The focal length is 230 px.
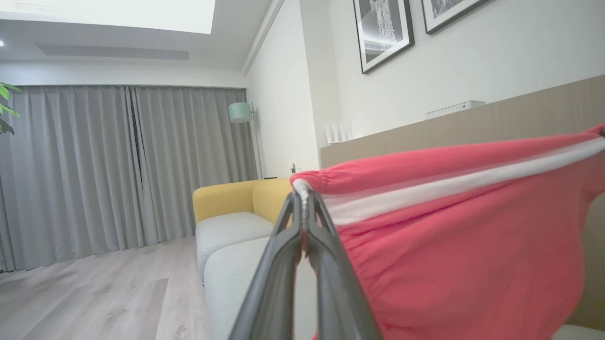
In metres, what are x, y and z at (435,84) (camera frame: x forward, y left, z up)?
(1.183, -0.690, 0.499)

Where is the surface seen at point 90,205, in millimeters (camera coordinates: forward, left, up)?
(2599, 2467, -289)

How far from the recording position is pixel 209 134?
10.462 feet

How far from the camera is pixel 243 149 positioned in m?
3.39

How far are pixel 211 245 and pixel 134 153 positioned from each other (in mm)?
2210

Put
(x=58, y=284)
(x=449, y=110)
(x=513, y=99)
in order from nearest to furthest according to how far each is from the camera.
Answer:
(x=513, y=99), (x=449, y=110), (x=58, y=284)

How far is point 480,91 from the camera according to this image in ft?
3.30

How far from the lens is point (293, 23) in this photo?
6.111 feet

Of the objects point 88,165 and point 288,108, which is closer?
point 288,108

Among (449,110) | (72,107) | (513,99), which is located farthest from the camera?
(72,107)

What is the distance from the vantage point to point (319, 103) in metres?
1.79

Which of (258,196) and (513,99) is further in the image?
(258,196)

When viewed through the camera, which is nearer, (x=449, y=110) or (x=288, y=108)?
(x=449, y=110)

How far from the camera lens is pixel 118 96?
2.73 metres

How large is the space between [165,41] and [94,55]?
77.4cm

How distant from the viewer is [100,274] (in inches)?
77.93

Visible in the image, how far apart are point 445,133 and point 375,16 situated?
3.197 feet

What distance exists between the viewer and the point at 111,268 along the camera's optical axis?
2.09 m

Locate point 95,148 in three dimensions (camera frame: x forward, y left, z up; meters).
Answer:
(2.619, 2.426, 0.369)

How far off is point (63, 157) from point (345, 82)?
3139mm

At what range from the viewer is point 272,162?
2727mm

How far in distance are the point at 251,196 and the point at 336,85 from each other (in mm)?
1428

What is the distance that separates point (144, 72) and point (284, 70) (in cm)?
193.8
